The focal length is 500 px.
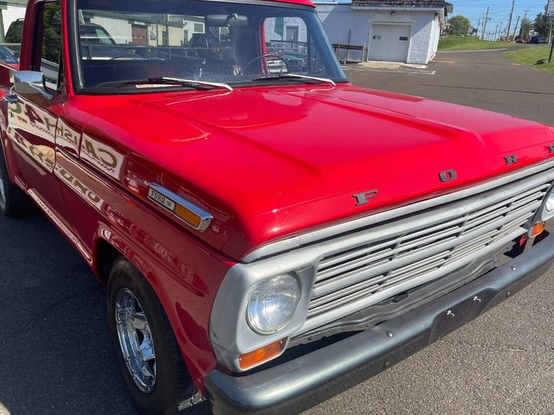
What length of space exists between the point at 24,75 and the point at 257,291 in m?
2.07

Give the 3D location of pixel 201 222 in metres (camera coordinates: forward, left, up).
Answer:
(1.65, 0.25, -0.05)

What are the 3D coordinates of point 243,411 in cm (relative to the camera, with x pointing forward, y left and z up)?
(164, 11, -67)

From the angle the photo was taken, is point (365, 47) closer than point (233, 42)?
No

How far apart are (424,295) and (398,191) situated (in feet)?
2.00

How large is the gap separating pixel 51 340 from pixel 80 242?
2.10 feet

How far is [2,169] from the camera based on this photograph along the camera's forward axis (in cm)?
437

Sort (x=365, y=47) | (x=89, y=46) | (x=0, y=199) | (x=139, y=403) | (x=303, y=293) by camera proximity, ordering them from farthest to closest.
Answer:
(x=365, y=47) > (x=0, y=199) > (x=89, y=46) > (x=139, y=403) > (x=303, y=293)

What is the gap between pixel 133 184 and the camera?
2.01 meters

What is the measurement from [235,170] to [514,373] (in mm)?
2006

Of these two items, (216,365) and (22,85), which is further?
(22,85)

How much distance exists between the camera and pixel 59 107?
9.00 ft

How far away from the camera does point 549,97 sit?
15.1m

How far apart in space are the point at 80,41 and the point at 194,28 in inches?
31.4

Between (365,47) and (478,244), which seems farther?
(365,47)

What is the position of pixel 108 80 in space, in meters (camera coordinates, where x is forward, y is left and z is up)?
(2.81, 0.95, 0.72)

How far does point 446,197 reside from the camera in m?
1.99

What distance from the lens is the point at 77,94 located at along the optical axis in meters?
2.69

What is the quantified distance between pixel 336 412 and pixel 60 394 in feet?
4.48

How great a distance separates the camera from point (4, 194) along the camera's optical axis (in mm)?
4502

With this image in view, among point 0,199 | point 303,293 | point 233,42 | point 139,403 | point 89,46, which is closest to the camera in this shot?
point 303,293

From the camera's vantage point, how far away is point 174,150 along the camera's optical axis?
193cm

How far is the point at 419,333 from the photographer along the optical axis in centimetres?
202
